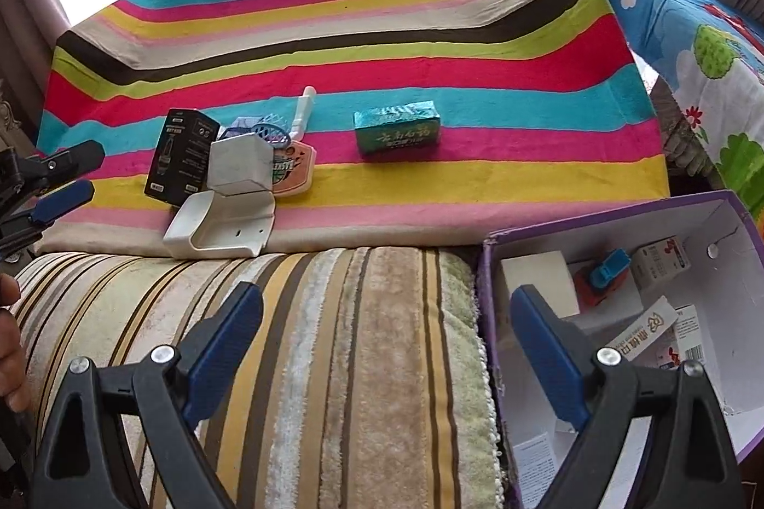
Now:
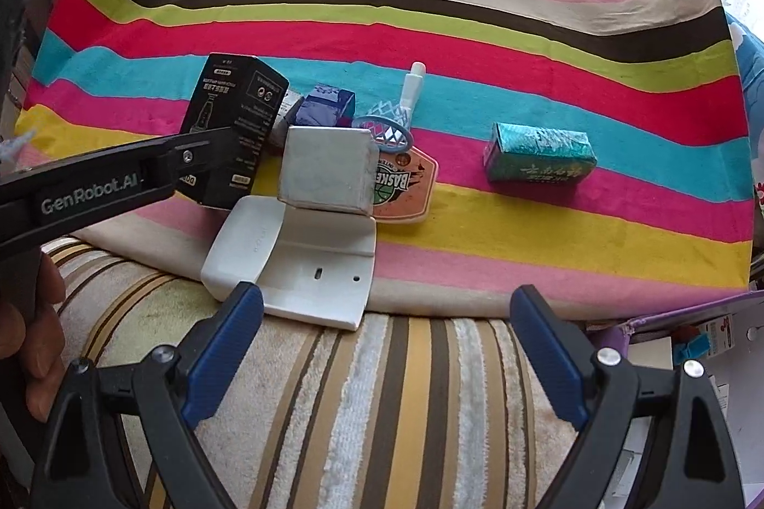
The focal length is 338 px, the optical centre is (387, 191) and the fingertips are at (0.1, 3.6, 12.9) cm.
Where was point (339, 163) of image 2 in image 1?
[239, 157]
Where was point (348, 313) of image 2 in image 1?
[248, 247]
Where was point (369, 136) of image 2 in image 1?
[256, 137]
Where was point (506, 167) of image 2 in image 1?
[366, 141]
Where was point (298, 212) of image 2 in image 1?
[225, 198]
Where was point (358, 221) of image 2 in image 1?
[262, 196]
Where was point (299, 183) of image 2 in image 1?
[218, 174]
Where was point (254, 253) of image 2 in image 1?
[191, 223]
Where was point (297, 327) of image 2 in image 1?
[216, 261]
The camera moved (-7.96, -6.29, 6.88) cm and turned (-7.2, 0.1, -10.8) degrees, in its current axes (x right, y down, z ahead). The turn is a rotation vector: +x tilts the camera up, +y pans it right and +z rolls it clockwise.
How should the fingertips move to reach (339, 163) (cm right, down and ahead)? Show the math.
In image 1: (239, 157)
Lens distortion: too large to triangulate
Depth ≈ 16.2 cm
Right of the camera = (x − centre x) × depth ÷ focal length = (339 − 387) × 16.2 ÷ 338 = -2.3 cm
Down from the camera = (y − centre y) × depth ÷ focal length = (163 − 191) × 16.2 ÷ 338 = -1.3 cm
Offset = (right, down, depth) − fingertips = (-2.3, -1.3, 16.2) − (0.1, 3.6, 12.9) = (-2.4, -4.9, 3.3) cm
Between the fingers? no
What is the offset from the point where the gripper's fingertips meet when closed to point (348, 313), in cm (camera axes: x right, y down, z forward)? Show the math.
In image 1: (248, 247)
Lens distortion: small
Corrected for the turn = (248, 247) rotated by (7.2, -0.1, 10.8) degrees = (244, 178)
Shift in y = 178 − 313 = -135 px
Pixels from centre = 178 − 191 = -13 px
Depth = (focal length × move down − pixels from centre × move ahead) ÷ shift = (338 × (-6.29) − (-13) × 6.88) ÷ (-135) = (-2126.02 − (-89.44)) ÷ (-135) = -2036.58 ÷ (-135) = 15.1 cm
Right of the camera ≈ -1.9 cm
Down from the camera ≈ 5.8 cm
Offset = (right, down, depth) − fingertips = (-1.9, 5.8, 15.1) − (0.1, 3.6, 12.9) = (-2.0, 2.2, 2.2) cm
Between the fingers? no
